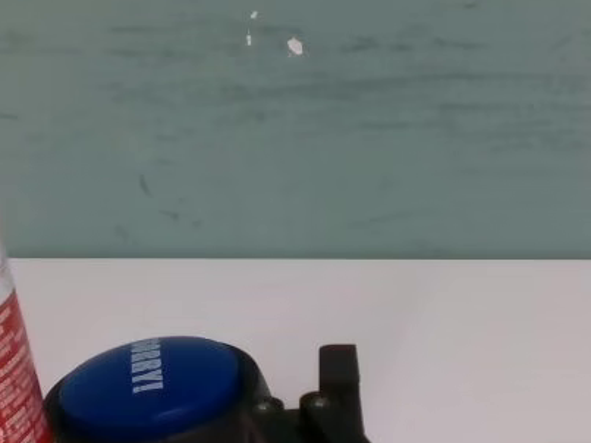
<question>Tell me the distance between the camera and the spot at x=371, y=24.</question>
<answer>47.2 cm.</answer>
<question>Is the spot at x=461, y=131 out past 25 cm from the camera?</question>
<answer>Yep.</answer>
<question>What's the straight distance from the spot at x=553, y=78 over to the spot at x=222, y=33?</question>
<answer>18.1 cm.</answer>
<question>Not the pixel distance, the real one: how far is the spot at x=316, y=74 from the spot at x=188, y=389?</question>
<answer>23.5 cm.</answer>
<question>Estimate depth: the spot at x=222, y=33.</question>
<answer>49.8 cm.</answer>
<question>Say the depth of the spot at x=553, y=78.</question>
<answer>45.4 cm.</answer>
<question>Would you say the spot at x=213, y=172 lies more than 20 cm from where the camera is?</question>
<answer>Yep.</answer>
